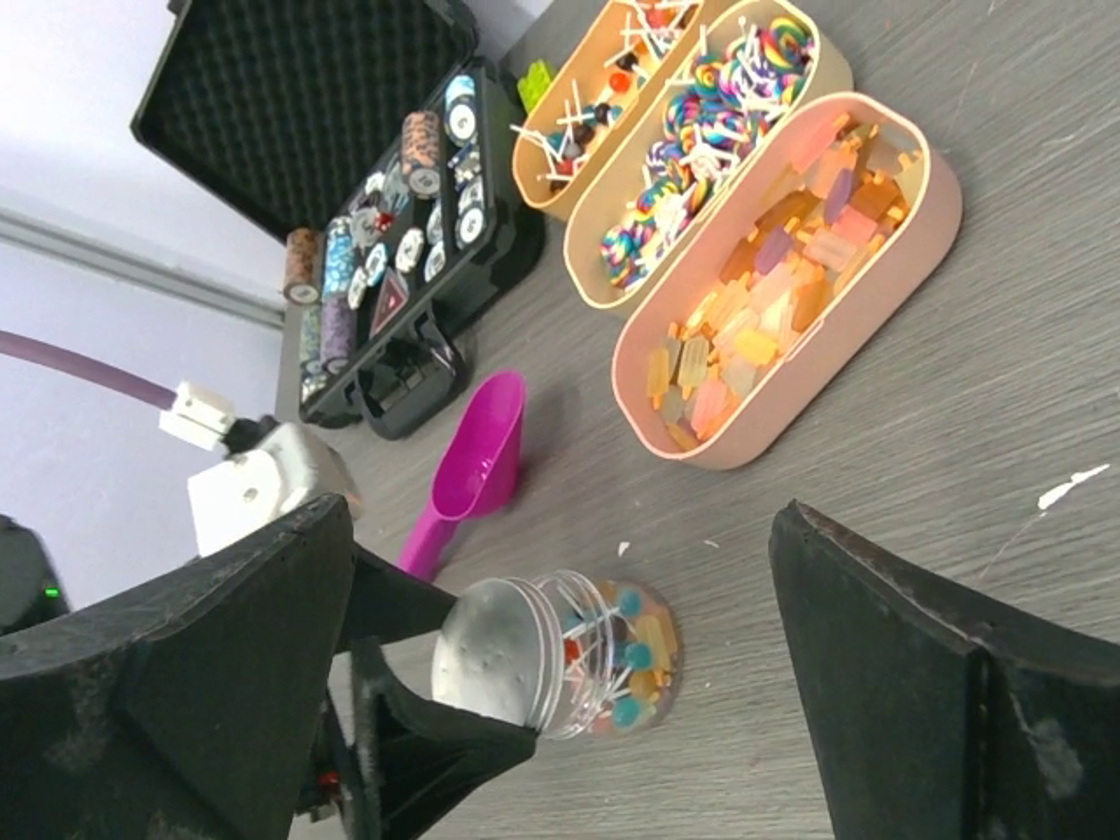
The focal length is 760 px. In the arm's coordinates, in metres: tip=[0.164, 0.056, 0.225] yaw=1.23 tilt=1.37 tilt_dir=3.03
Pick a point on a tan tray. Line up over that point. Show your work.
Tan tray: pixel (902, 263)
Where the gripper would land: (1004, 624)
Offset right in the picture ≈ 0.002 m
Offset up in the picture ≈ 0.148 m
Picture right, in the arm's axes = (cos(yaw), sin(yaw)) = (cos(1.23), sin(1.23)) = (0.334, 0.942)
Picture up, in the arm's axes = (-sin(yaw), cos(yaw)) = (-0.942, 0.334)
Move = offset right × picture right + offset up × picture up = 0.002 × (0.334, 0.942) + 0.148 × (-0.942, 0.334) = (-0.139, 0.051) m
Target = tip + move = (0.164, 0.056) + (-0.139, 0.051) = (0.025, 0.107) m
Length of the move = √((-0.139)² + 0.051²) = 0.148 m
Lined up to begin with (within 0.02 m)? 0.148 ≥ 0.02, so no
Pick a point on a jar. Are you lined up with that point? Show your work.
Jar: pixel (555, 660)
Where the gripper would land: (1004, 624)
Offset right in the picture ≈ -0.166 m
Offset up in the picture ≈ -0.005 m
Picture right, in the arm's axes = (cos(yaw), sin(yaw)) = (cos(1.23), sin(1.23)) = (0.334, 0.942)
Picture up, in the arm's axes = (-sin(yaw), cos(yaw)) = (-0.942, 0.334)
Move = offset right × picture right + offset up × picture up = -0.166 × (0.334, 0.942) + (-0.005) × (-0.942, 0.334) = (-0.051, -0.158) m
Target = tip + move = (0.164, 0.056) + (-0.051, -0.158) = (0.113, -0.102) m
Length of the move = √((-0.051)² + (-0.158)²) = 0.166 m
Lined up (within 0.02 m)? 0.166 ≥ 0.02, so no
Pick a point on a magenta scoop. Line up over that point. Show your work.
Magenta scoop: pixel (473, 485)
Where the gripper would land: (1004, 624)
Offset right in the picture ≈ -0.321 m
Offset up in the picture ≈ 0.131 m
Picture right, in the arm's axes = (cos(yaw), sin(yaw)) = (cos(1.23), sin(1.23)) = (0.334, 0.942)
Picture up, in the arm's axes = (-sin(yaw), cos(yaw)) = (-0.942, 0.334)
Move = offset right × picture right + offset up × picture up = -0.321 × (0.334, 0.942) + 0.131 × (-0.942, 0.334) = (-0.231, -0.259) m
Target = tip + move = (0.164, 0.056) + (-0.231, -0.259) = (-0.067, -0.203) m
Length of the move = √((-0.231)² + (-0.259)²) = 0.347 m
Lined up to begin with (within 0.02 m)? 0.347 ≥ 0.02, so no
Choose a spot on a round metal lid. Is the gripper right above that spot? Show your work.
Round metal lid: pixel (489, 646)
Where the gripper would land: (1004, 624)
Offset right in the picture ≈ -0.195 m
Offset up in the picture ≈ 0.003 m
Picture right, in the arm's axes = (cos(yaw), sin(yaw)) = (cos(1.23), sin(1.23)) = (0.334, 0.942)
Picture up, in the arm's axes = (-sin(yaw), cos(yaw)) = (-0.942, 0.334)
Move = offset right × picture right + offset up × picture up = -0.195 × (0.334, 0.942) + 0.003 × (-0.942, 0.334) = (-0.068, -0.183) m
Target = tip + move = (0.164, 0.056) + (-0.068, -0.183) = (0.096, -0.127) m
Length of the move = √((-0.068)² + (-0.183)²) = 0.195 m
Lined up (within 0.02 m)? 0.195 ≥ 0.02, so no
